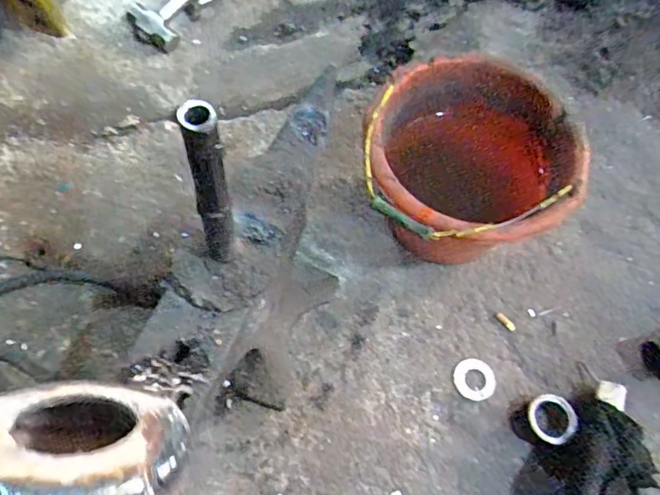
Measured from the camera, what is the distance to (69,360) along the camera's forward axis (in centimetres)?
68.9

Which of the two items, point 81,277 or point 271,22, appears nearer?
point 81,277

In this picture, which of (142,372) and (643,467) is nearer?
(142,372)

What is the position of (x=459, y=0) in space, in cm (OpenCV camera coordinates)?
(27.0, -51.6, 108.1)

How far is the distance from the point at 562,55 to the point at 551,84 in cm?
6.1

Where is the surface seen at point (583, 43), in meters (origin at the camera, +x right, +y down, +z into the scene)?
(0.532, -0.428, 1.085)

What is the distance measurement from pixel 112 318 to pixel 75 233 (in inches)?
5.68

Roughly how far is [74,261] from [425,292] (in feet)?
1.676

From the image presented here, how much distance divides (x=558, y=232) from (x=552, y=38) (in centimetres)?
53.5

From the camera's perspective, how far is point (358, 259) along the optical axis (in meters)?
0.774

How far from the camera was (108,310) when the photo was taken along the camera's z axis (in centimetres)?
72.7

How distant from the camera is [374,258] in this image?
78.2cm

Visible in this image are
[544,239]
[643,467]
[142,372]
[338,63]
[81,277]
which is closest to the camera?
[142,372]

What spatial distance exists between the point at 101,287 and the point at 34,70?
1.429 feet

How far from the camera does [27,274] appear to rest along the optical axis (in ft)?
2.384

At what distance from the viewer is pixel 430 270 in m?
0.783

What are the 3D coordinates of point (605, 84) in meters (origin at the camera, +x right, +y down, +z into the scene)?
(0.537, -0.318, 1.010)

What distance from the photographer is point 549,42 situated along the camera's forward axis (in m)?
1.137

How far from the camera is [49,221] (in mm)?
764

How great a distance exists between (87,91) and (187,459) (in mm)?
651

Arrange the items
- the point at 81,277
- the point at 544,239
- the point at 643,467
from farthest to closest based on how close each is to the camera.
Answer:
the point at 544,239 > the point at 81,277 > the point at 643,467

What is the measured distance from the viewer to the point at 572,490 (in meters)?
0.605
